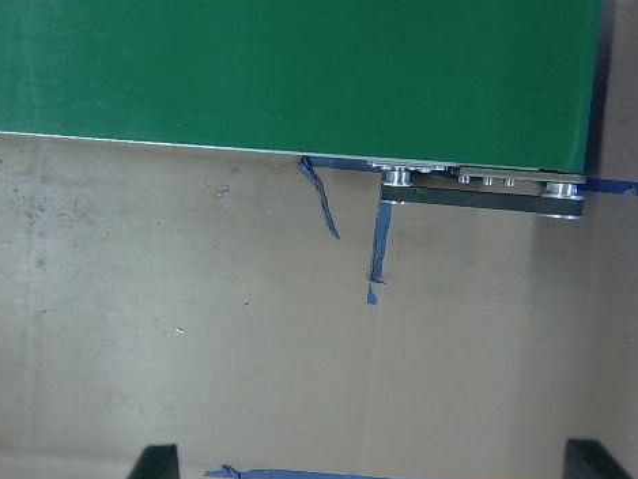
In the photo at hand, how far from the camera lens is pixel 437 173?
39.9 centimetres

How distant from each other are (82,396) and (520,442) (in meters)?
0.329

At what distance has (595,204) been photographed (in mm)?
460

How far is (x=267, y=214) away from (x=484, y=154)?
16.0 centimetres

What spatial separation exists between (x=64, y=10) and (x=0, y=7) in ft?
0.124

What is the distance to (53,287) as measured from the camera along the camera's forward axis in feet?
1.512

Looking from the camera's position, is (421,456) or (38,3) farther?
(421,456)

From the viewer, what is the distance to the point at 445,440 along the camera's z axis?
47.9cm

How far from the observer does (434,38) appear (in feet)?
1.234

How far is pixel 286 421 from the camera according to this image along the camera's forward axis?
47.5cm

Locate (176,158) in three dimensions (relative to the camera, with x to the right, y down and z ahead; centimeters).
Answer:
(-10.2, -5.8, 45.2)

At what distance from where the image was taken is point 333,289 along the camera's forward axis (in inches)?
18.28

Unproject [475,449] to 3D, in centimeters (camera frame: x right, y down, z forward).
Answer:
(11.8, 15.9, 48.0)

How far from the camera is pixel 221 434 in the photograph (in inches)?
18.72

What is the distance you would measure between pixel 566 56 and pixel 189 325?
1.023 ft

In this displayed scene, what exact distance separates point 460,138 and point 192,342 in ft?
0.790

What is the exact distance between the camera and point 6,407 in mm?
471

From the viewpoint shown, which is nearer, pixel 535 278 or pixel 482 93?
pixel 482 93

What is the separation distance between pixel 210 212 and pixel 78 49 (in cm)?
14.0

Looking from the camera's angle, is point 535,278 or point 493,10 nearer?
point 493,10

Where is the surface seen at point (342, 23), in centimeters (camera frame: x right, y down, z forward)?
(1.4, -12.8, 37.4)
